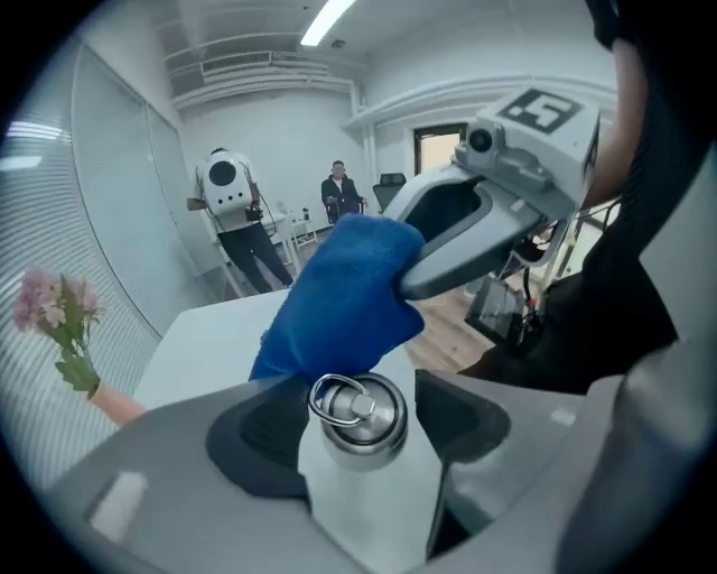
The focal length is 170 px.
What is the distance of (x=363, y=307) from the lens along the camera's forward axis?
9.9 cm

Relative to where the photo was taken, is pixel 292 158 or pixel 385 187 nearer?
pixel 385 187

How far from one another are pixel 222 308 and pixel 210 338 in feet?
0.333

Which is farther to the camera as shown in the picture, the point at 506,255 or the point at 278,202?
the point at 278,202

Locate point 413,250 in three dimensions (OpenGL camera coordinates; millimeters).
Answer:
(34, 24, -103)

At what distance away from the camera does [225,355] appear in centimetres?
25.6

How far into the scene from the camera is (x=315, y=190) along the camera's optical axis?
247.8 cm

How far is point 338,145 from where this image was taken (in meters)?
2.246

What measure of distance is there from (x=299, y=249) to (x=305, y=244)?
166 millimetres

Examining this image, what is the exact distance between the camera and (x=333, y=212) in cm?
234.2

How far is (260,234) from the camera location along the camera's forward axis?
48.62 inches

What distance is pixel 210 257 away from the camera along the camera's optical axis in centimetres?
165.3

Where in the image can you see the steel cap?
(360, 409)

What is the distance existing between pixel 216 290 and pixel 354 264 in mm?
2205

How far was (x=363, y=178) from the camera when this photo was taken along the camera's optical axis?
2.784 m

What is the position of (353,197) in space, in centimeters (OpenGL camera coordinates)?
(-9.7, 130.0, -223.9)

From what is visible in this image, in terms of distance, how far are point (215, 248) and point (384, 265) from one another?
1.926 m

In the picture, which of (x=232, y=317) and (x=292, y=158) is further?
(x=292, y=158)
